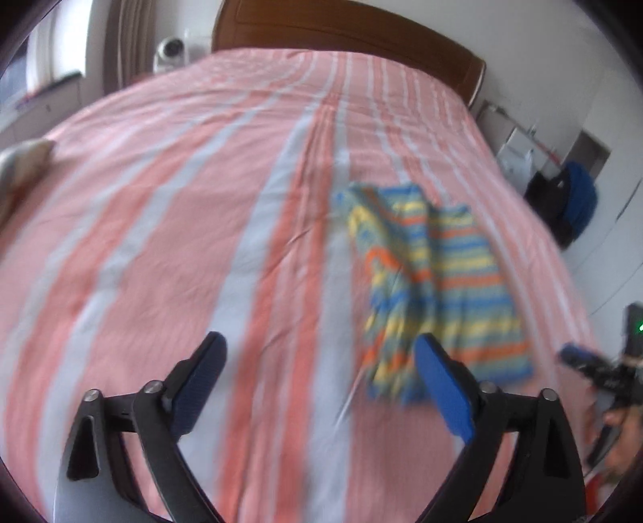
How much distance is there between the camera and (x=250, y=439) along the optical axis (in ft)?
0.398

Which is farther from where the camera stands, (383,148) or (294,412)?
(383,148)

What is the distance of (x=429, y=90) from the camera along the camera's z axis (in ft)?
3.382

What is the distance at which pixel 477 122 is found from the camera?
1.418 m

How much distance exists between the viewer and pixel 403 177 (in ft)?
1.237

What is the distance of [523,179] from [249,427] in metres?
2.005

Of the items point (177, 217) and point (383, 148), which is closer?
point (177, 217)

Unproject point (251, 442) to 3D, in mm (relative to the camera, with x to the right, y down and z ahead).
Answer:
(-41, 107, 120)

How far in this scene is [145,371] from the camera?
0.126 metres

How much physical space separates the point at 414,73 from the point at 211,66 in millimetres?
1091

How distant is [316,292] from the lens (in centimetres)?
20.2

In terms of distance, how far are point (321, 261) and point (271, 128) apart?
11.12 inches

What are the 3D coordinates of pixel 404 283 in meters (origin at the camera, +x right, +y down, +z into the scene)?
(0.069, 0.014, 0.195)

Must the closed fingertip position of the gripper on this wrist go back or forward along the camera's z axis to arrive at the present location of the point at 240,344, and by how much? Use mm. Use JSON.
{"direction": "forward", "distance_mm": 29}

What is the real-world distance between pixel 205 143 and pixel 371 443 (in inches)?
15.62

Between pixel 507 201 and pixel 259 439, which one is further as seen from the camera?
pixel 507 201

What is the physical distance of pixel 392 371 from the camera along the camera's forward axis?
156 mm

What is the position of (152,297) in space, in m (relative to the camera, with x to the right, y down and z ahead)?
(-0.129, 0.024, 0.160)

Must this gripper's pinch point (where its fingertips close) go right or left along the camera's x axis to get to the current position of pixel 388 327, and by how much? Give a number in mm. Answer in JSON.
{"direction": "right", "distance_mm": 51}

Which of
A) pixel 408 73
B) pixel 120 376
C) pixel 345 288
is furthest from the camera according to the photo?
pixel 408 73

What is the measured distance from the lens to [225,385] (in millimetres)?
139

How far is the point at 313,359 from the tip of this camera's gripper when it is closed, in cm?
4.6

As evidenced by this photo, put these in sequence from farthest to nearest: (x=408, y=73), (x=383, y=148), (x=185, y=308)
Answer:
(x=408, y=73) → (x=383, y=148) → (x=185, y=308)

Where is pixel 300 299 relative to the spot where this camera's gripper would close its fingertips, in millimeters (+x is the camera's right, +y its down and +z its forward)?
(-15, -9, 64)

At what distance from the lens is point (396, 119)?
0.641m

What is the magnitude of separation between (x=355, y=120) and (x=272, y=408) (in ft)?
1.923

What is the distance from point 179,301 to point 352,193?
21.2 cm
